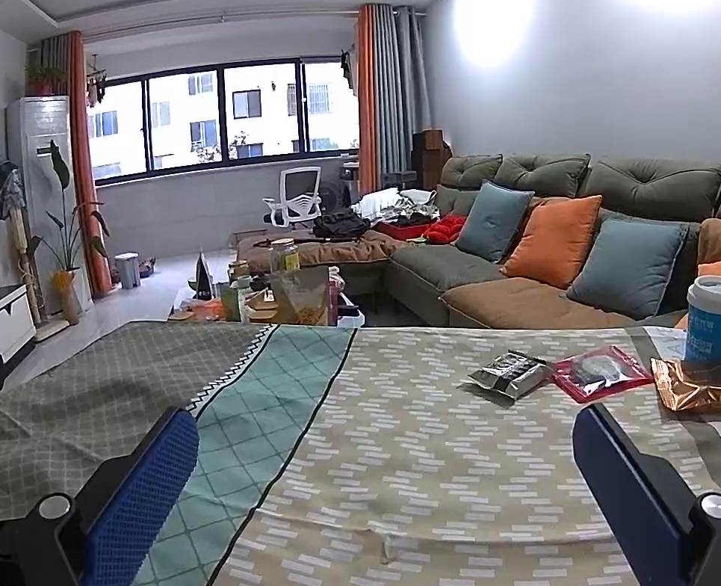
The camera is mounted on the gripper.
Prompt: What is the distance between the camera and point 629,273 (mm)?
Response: Roughly 1293 mm.

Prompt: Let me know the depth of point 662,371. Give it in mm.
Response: Estimated at 314 mm.

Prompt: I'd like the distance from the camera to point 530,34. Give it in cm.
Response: Its depth is about 224.8 cm.

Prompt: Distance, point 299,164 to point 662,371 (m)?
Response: It comes to 4.720 m.

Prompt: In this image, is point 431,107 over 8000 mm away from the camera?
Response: No

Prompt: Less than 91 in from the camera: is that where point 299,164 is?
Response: No

